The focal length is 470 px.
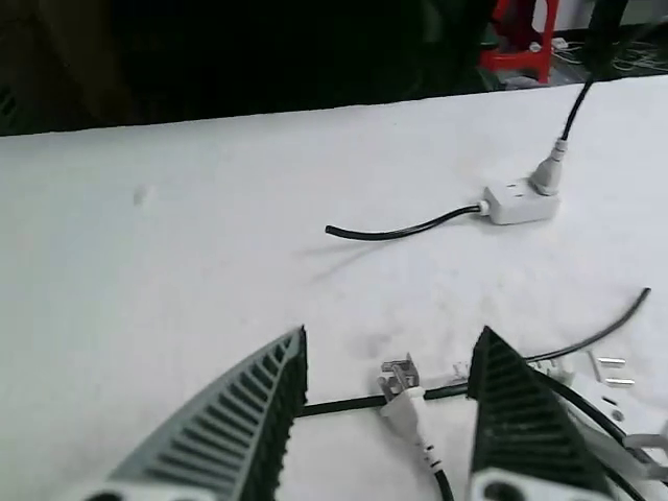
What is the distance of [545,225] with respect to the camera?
1.144ft

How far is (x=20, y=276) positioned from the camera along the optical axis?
1.189 ft

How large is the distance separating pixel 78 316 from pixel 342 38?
0.375 metres

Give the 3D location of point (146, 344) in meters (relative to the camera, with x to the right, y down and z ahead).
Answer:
(-0.121, 0.060, 0.303)

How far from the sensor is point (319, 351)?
28.8cm

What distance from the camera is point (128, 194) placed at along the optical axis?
42.9 cm

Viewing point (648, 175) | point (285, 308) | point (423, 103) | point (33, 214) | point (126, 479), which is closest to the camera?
point (126, 479)

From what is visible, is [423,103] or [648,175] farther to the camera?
[423,103]

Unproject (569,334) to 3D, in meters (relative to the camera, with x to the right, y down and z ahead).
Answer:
(0.138, 0.049, 0.279)

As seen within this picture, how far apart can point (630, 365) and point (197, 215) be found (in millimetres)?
325

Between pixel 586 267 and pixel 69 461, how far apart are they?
1.087ft

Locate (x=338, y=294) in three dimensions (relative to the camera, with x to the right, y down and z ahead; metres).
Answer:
(0.002, 0.029, 0.319)

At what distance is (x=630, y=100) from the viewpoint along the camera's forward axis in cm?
46.5

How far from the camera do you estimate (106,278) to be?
0.352m

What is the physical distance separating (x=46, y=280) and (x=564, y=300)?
36.6 cm

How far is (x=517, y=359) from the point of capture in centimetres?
11.0

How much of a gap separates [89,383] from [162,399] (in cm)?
5.0

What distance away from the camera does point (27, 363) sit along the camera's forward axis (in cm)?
30.1

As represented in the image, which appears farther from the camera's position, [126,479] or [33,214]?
[33,214]

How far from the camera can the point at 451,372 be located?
0.269 meters

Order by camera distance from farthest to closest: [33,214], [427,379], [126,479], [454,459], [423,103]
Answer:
[423,103] > [33,214] > [427,379] > [454,459] > [126,479]

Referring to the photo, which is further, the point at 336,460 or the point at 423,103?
the point at 423,103

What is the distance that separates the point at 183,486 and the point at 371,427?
0.188 metres
